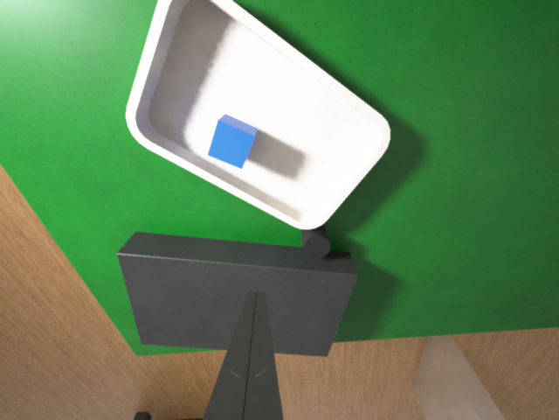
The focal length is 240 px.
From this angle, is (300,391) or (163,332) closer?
(163,332)

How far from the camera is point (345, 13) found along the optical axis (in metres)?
0.174

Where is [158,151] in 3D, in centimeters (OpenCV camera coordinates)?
(-9.8, -4.7, 19.8)

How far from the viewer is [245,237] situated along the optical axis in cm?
27.1

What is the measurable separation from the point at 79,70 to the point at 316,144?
19.8 cm

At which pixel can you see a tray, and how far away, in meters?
(261,94), 0.197 meters

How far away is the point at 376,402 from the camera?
1864 millimetres

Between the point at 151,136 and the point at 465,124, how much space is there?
26.7cm

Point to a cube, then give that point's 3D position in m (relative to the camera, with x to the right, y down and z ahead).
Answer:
[231,141], at (-0.036, -0.052, 0.187)

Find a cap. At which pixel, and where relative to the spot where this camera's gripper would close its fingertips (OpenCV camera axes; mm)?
(315, 241), offset (47, -11, 118)

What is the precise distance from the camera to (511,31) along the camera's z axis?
0.179 metres

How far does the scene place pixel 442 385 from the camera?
4.432 ft

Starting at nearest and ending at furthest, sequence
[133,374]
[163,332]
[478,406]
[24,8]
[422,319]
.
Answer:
[24,8] → [163,332] → [422,319] → [478,406] → [133,374]

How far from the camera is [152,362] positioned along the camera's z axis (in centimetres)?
158.9

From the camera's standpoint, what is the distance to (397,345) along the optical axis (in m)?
1.499

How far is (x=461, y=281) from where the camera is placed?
306mm

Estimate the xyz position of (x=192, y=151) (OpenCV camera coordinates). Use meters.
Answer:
(-0.078, -0.052, 0.220)

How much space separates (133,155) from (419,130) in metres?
0.258

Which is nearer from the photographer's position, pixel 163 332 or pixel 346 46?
pixel 346 46

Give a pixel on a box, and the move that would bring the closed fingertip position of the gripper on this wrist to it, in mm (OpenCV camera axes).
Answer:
(217,284), offset (-54, 36, 132)

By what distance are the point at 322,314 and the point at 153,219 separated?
0.214 metres
